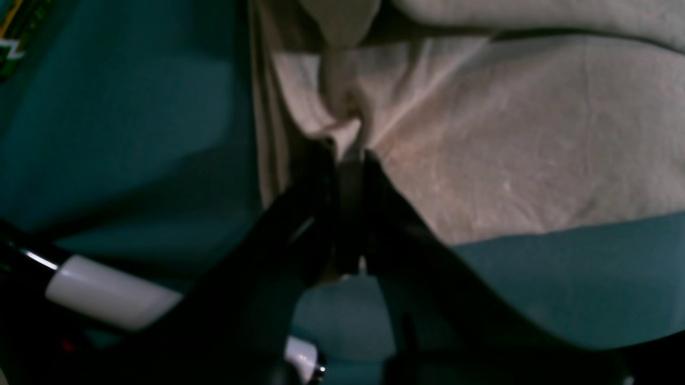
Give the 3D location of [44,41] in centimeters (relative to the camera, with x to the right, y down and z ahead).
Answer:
(-9.9, -5.0, 9.3)

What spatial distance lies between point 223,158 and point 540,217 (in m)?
0.148

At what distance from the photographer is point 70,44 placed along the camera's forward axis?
9.4cm

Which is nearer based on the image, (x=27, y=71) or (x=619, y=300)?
(x=27, y=71)

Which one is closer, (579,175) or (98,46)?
(98,46)

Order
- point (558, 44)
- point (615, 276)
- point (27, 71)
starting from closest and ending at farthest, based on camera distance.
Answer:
point (27, 71), point (558, 44), point (615, 276)

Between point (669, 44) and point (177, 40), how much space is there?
0.216m

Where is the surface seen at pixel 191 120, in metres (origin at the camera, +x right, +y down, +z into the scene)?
(-0.058, -0.028, 0.106)

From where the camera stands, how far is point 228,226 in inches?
4.60

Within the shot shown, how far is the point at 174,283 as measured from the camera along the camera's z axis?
0.117 meters

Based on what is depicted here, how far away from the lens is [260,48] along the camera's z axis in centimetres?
10.4

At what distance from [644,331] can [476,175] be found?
0.173 m

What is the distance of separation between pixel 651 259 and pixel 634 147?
0.077m

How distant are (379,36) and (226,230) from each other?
0.316ft

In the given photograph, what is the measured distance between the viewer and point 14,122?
95 millimetres

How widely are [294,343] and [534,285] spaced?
12.9 centimetres

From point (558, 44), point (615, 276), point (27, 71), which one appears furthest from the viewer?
point (615, 276)

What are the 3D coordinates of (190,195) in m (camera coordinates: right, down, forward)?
(-0.061, 0.000, 0.112)

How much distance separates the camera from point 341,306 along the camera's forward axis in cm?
13.5

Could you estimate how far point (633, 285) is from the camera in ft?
0.564

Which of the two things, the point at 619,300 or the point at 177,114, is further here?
the point at 619,300

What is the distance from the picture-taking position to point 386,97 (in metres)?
0.112

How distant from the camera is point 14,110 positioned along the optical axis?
0.095 meters
